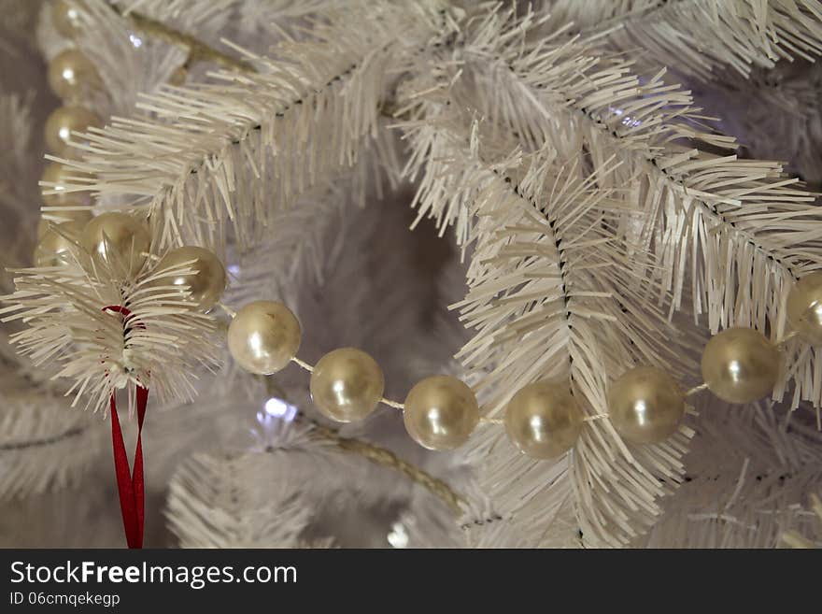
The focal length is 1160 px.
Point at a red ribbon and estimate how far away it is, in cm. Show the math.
Location: (121, 464)
Endpoints: (121, 307), (134, 546)
Size in pixels = √((134 − 121)² + (546 − 307)²) = 239 px
Physical size ≈ 3.4 cm
Distance = focal length × physical size ÷ size in pixels = 1160 × 3.4 ÷ 239 = 16.5 cm
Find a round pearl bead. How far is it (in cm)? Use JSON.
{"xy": [740, 365], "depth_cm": 14.8}
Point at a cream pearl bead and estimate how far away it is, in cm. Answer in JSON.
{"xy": [645, 405], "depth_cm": 14.6}
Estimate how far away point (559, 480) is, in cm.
15.8
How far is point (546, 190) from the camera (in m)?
0.161
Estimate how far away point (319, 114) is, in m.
0.177
